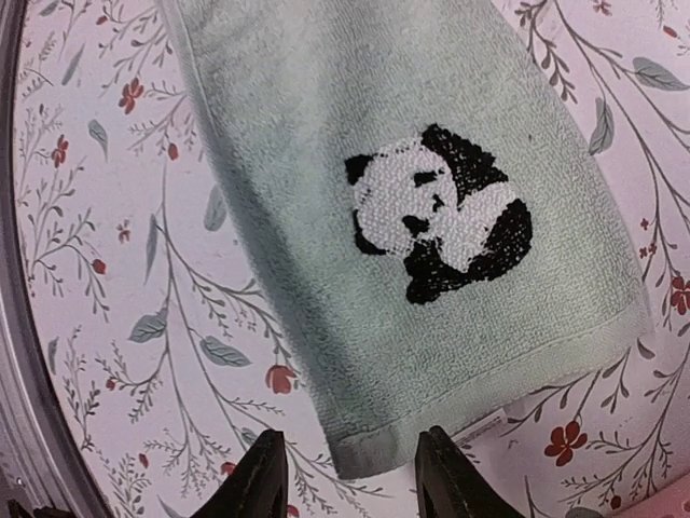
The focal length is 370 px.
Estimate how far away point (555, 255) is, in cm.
10.9
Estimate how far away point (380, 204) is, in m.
0.119
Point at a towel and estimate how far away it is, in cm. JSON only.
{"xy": [432, 231], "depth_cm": 11.6}
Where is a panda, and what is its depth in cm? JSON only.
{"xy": [435, 204], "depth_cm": 11.6}
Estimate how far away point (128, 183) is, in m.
0.151
